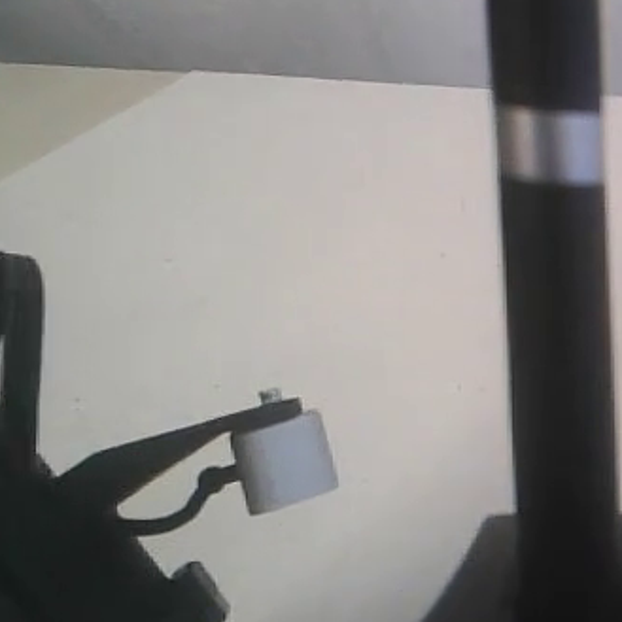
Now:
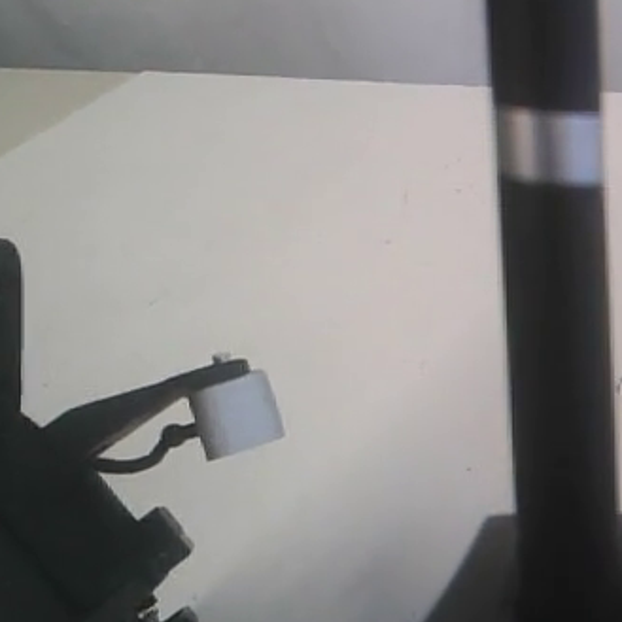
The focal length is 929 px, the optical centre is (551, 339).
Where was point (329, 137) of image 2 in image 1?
[382, 142]
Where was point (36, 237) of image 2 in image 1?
[78, 239]
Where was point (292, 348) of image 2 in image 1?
[339, 368]
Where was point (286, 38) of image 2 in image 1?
[338, 40]
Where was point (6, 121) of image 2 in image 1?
[53, 119]
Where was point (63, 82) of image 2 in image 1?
[112, 80]
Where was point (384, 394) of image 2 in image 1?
[439, 423]
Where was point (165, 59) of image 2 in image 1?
[215, 59]
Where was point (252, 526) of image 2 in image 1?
[293, 567]
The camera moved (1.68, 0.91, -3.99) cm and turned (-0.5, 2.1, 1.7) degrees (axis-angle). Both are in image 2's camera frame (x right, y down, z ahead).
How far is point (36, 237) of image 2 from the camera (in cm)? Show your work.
In image 1: (78, 239)
Lens distortion: too large to triangulate
Estimated depth ≈ 70.8 cm
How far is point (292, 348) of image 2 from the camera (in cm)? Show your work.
In image 1: (339, 368)
Lens distortion: small
Without the rotation = (339, 368) rotated by (0.5, -2.1, -1.7) degrees = (304, 367)
Disparity in y = 367 - 348 = 19 px
Pixels from centre = 367 - 339 = 28 px
Depth = (focal length · move down - pixels from centre · move ahead) / disparity = (929 · 0.91 - 28 · (-3.99)) / 19 = (845.39 - (-111.72)) / 19 = 957.11 / 19 = 50.4 cm
